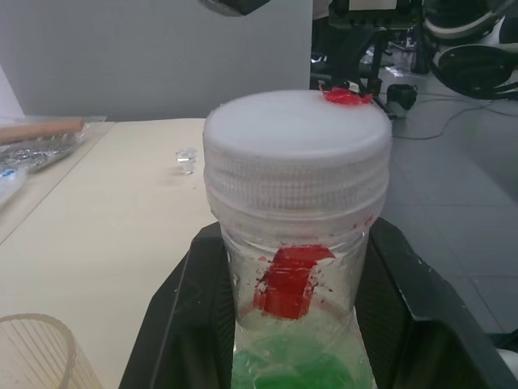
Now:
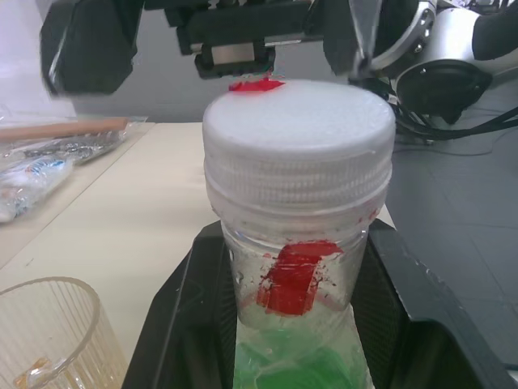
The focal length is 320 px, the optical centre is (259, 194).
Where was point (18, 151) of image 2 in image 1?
out of view
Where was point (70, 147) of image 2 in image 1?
[20, 153]
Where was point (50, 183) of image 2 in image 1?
[1, 196]
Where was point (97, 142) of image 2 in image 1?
[52, 146]
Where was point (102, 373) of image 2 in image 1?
out of view
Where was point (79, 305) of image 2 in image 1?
[49, 342]
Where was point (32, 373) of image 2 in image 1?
out of view
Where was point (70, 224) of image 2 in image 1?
[29, 239]
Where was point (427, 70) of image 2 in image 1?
moved
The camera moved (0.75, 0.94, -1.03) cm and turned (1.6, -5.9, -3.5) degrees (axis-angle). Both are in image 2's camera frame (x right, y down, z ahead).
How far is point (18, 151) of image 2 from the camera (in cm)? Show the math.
Same point in image 1: out of view, so can't triangulate
Depth ≈ 48.4 cm
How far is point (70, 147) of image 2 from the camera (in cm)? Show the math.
Same point in image 1: (20, 153)
Lens distortion: small
With the camera's turn undone = (20, 153) rotated by (-1.6, 5.9, 3.5) degrees = (71, 152)
Shift in y = 152 − 147 = 5 px, too small to triangulate
Depth ≈ 48.5 cm
